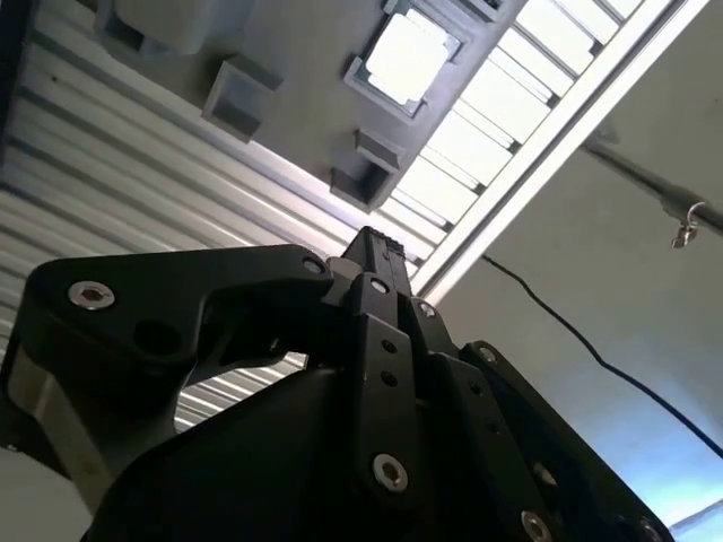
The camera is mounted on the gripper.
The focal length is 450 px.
In camera coordinates, pixel (93,153) has a depth of thirty-three centimetres.
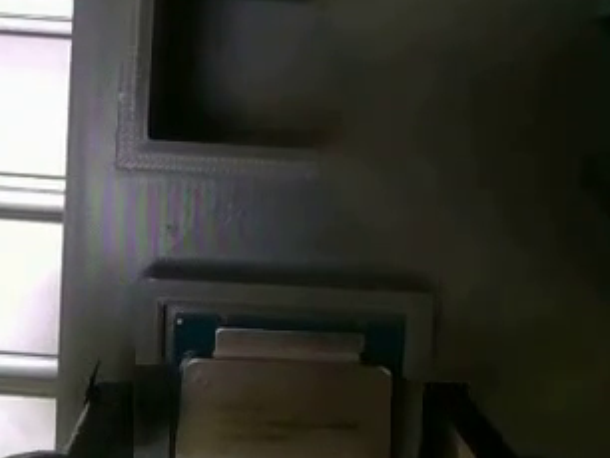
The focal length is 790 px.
In camera coordinates, pixel (160,60) has a depth of fourteen centimetres.
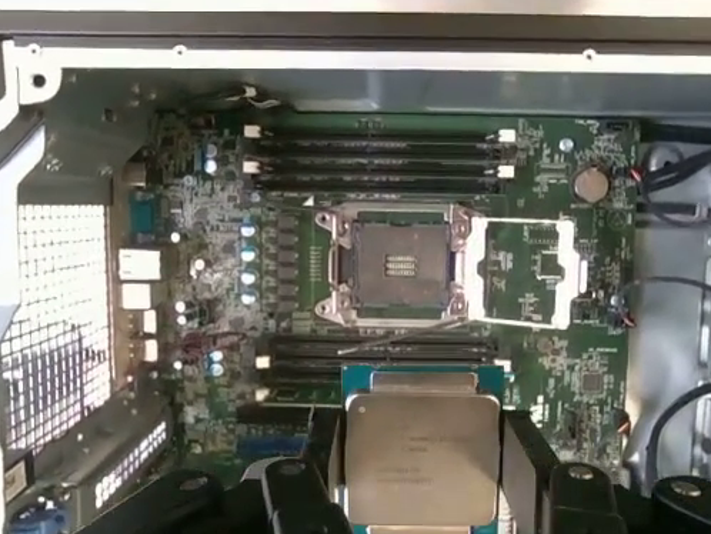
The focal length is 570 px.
In camera coordinates, pixel (393,453) has a depth of sixteen centimetres.
